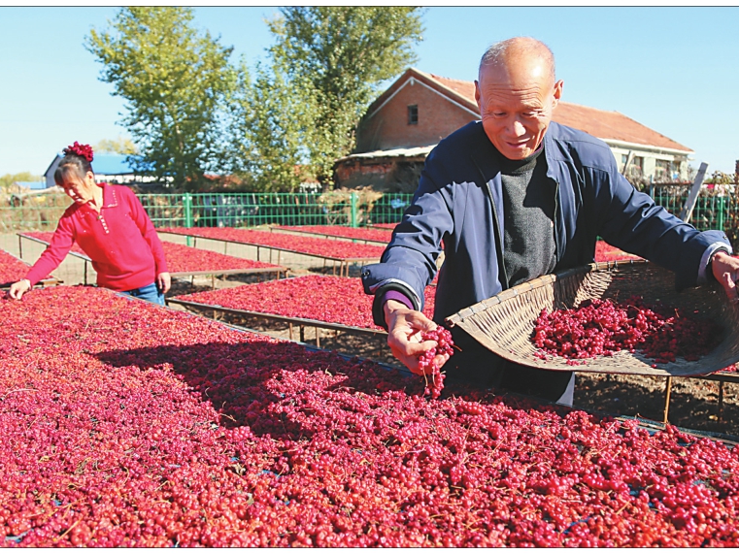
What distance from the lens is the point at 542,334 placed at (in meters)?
2.10

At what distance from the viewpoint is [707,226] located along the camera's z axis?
524 inches

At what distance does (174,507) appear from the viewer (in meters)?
1.47

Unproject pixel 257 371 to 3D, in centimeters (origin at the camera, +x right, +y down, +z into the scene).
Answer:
(-43, 36, 246)

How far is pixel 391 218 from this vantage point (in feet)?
66.4

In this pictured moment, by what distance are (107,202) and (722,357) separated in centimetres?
372

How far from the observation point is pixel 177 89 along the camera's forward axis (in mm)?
23942

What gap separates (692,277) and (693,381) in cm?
310

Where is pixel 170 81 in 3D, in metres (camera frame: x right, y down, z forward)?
(-7.39, -7.28, 23.68)

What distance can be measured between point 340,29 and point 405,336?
26850mm

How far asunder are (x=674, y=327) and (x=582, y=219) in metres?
0.47

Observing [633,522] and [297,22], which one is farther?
[297,22]

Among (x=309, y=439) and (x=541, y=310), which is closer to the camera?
(x=309, y=439)

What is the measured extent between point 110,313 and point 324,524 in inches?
107

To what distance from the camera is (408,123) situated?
79.8 ft

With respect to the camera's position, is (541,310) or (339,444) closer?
(339,444)

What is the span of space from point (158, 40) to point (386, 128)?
9.16 m

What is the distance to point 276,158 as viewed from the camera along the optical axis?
22.0m

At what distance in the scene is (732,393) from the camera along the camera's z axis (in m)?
4.53

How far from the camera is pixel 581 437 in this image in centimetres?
175

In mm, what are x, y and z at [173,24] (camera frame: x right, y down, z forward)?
(-7447, -9585, 24223)

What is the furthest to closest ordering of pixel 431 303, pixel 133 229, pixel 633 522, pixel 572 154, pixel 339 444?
pixel 431 303, pixel 133 229, pixel 572 154, pixel 339 444, pixel 633 522

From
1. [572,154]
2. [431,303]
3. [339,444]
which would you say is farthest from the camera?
[431,303]
